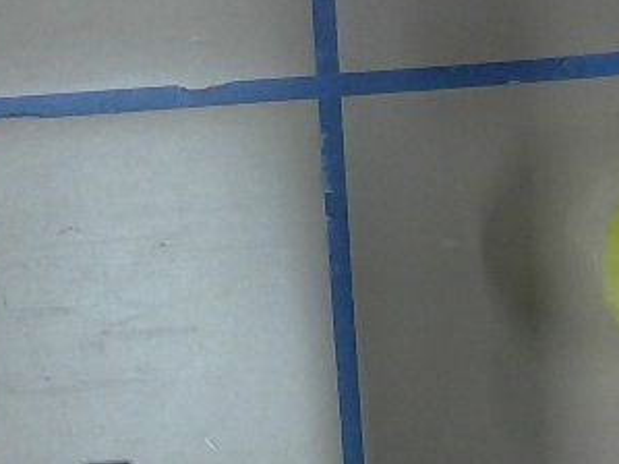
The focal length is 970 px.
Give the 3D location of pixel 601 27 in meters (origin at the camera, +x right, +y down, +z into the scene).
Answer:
(0.122, -0.085, 0.402)

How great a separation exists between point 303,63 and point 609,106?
5.19 inches

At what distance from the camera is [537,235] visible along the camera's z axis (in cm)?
42.3

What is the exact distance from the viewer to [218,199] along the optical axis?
1.377 feet

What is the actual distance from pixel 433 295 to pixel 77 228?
0.519 ft

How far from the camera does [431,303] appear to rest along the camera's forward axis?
430 millimetres

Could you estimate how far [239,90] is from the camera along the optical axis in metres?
0.409

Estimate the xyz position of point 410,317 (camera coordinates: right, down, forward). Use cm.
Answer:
(4.5, 3.9, 43.2)

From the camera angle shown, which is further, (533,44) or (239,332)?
(239,332)

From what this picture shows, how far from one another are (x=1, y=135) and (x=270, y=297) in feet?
0.435

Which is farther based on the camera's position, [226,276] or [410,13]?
[226,276]

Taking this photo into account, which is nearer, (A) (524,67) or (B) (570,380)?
(A) (524,67)

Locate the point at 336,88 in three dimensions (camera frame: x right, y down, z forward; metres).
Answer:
(0.011, -0.060, 0.408)

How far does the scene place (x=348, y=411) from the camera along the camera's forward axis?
17.42 inches

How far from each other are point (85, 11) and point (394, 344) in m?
0.194

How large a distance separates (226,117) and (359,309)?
0.103 meters

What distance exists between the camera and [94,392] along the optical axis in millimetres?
441

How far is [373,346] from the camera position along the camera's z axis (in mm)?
435

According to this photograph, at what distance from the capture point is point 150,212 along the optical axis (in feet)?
1.382

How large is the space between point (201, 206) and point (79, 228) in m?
0.054

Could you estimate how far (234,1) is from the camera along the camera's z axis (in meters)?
0.400
